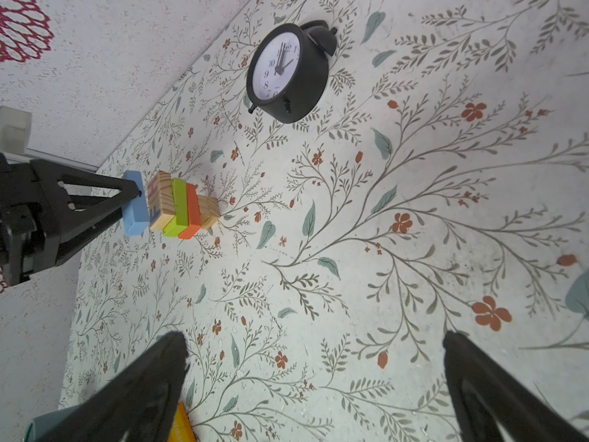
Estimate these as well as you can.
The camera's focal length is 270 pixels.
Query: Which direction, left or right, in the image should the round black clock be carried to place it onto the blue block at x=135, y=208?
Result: left
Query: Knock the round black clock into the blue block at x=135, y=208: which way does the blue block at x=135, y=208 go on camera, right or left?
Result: left
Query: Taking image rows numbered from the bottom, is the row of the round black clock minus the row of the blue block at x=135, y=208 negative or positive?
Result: positive
